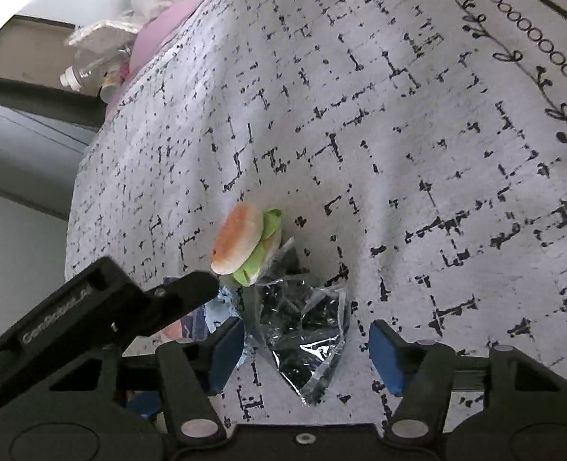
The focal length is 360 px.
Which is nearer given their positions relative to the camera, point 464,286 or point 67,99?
point 464,286

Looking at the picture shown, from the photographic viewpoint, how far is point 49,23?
2.687ft

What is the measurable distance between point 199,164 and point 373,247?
0.199 metres

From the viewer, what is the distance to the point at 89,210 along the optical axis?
0.547 m

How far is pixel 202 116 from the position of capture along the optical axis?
0.350 m

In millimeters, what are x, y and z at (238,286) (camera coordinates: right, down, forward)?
(-26, 33, 206)

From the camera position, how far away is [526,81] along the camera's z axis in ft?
0.495

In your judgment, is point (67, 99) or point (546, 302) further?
point (67, 99)

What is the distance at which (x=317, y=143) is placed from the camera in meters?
0.232

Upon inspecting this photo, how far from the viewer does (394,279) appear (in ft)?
0.568

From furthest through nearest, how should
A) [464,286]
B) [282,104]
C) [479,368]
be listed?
1. [282,104]
2. [464,286]
3. [479,368]

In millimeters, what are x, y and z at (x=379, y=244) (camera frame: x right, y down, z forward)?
(50, 7, 184)

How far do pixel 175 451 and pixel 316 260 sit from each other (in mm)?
162

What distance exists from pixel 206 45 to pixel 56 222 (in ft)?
5.039

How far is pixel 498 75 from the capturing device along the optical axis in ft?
0.534

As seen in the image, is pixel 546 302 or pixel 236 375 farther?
pixel 236 375

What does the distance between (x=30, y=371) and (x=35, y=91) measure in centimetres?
88.3

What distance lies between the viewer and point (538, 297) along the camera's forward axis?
0.410 ft

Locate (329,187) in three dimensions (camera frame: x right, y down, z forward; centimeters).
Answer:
(2.8, -2.6, 21.6)

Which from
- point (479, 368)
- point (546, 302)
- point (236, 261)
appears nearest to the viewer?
point (479, 368)

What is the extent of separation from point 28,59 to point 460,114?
1051 millimetres

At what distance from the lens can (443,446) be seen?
4.8 cm

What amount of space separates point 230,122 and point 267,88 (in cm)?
4.6
